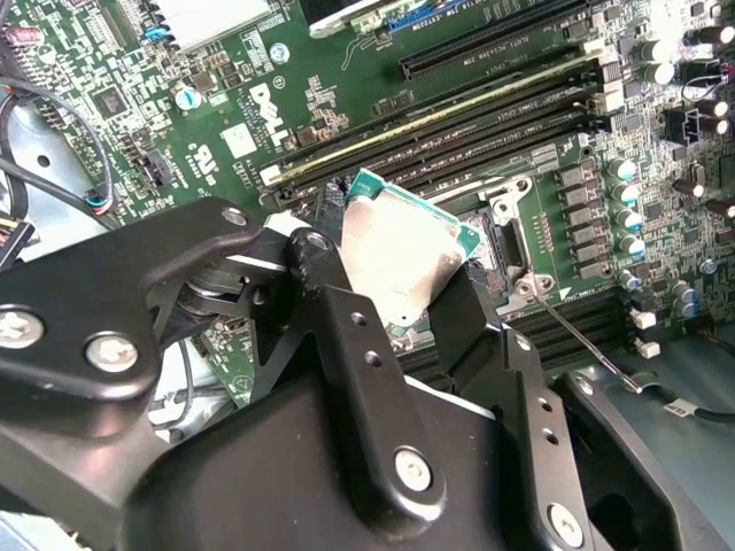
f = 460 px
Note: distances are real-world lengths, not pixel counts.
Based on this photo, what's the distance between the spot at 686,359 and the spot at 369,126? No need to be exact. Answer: Close to 209 mm.
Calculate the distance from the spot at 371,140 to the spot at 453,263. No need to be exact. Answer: The distance is about 64 mm.
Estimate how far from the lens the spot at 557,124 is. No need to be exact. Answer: Its depth is about 201 mm.
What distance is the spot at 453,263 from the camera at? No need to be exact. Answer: Somewhere near 147 mm.
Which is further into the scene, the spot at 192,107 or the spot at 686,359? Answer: The spot at 686,359, I'd say.
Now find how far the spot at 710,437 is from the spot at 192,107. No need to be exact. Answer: Best guess: 277 mm.
